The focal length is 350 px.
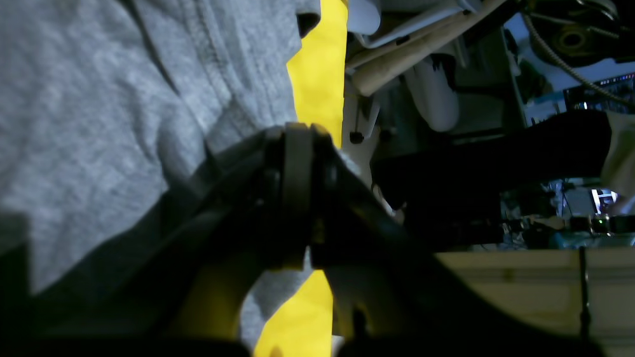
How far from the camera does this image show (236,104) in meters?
0.128

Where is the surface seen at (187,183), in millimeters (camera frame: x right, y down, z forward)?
(-44, 2, 113)

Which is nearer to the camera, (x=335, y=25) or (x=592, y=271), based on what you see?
(x=592, y=271)

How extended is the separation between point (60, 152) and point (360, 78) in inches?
59.70

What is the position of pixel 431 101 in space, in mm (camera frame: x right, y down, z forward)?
(556, -382, 1741)

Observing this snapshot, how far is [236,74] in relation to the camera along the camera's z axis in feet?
0.418

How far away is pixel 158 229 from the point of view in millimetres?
109

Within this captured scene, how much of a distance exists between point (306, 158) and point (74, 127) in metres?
0.064

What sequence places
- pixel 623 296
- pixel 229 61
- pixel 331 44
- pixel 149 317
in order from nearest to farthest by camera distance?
pixel 149 317 → pixel 229 61 → pixel 623 296 → pixel 331 44

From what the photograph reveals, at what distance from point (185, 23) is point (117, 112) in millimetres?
37

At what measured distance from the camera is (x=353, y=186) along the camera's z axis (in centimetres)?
9.1

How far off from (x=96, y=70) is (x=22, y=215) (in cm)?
4.5

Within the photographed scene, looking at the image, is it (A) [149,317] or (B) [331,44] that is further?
(B) [331,44]

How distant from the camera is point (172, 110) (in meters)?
0.110

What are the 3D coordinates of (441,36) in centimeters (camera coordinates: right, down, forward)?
(44.2, -51.1, 126.0)

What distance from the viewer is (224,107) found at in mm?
125

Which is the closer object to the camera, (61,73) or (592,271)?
(61,73)

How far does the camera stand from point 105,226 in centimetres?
9.6

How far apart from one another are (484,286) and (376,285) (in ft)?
0.598

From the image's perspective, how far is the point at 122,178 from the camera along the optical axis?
0.099 metres

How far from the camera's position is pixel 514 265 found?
21.7 cm

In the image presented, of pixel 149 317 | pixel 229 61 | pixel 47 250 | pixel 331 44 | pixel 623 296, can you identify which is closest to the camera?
pixel 149 317

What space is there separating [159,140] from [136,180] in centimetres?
1.5
